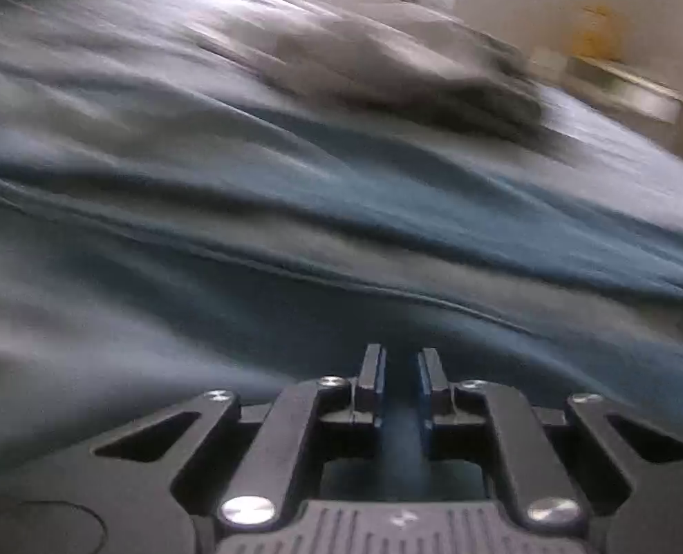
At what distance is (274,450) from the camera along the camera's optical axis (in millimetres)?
78

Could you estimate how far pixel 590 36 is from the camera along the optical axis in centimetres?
199.7

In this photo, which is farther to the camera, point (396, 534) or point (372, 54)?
point (372, 54)

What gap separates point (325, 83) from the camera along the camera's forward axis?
425 mm

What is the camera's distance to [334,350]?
0.152m

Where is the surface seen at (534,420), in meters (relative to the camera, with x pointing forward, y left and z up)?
(0.084, -0.033, -0.026)

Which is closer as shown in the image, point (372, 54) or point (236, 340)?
point (236, 340)

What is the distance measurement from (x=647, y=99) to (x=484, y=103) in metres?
1.747

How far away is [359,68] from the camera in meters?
0.419

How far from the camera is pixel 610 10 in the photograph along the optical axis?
2064mm

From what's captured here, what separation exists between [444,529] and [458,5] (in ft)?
7.940

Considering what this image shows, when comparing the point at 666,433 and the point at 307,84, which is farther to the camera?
the point at 307,84

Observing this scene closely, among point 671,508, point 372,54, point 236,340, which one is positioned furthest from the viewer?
point 372,54

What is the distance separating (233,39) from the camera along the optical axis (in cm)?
56.1

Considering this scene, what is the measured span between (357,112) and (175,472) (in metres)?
0.408

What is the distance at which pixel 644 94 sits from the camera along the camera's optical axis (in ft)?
5.675

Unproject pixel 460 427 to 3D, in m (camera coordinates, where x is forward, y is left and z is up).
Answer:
(0.097, -0.023, -0.030)

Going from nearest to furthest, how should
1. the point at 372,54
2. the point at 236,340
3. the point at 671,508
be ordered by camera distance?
the point at 671,508 → the point at 236,340 → the point at 372,54

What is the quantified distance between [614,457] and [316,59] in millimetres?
433

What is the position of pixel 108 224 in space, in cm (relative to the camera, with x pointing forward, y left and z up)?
(17.0, 8.3, 1.7)

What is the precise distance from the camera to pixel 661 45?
6.841 feet

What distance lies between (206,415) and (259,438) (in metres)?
0.012
